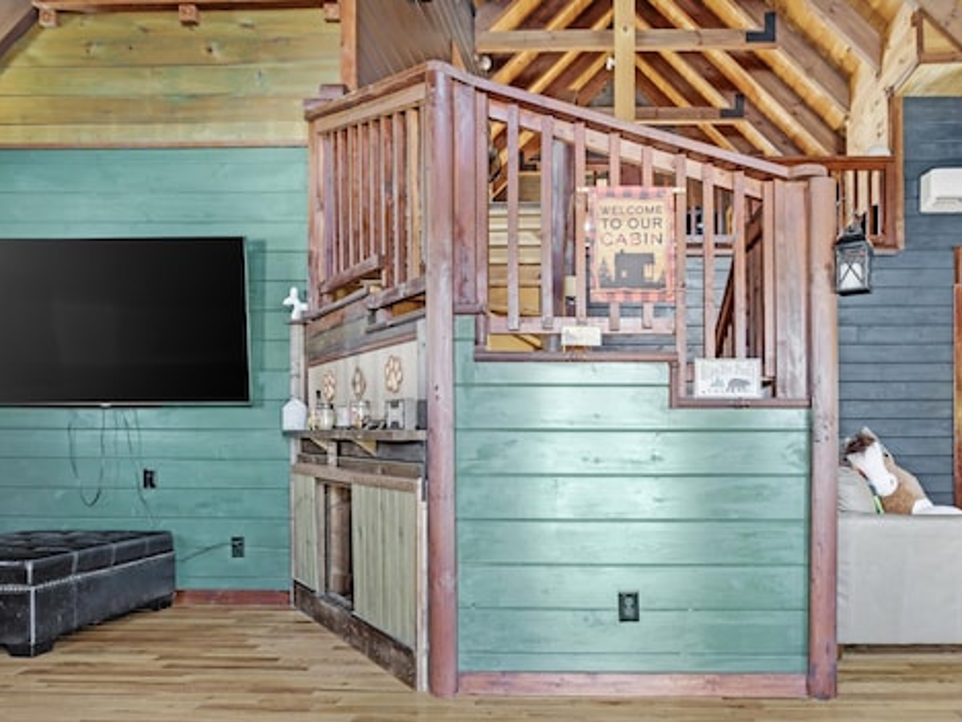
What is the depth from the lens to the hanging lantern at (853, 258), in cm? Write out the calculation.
Edges: (854, 220), (855, 295)
Actual size across the line of sight ≈ 27.5 cm
Size in pixels = sqrt((855 - 854)^2 + (295 - 220)^2) = 75 px
Focal length ≈ 730 px
Depth = focal length * actual size / size in pixels = 730 * 27.5 / 75 = 267.7 cm
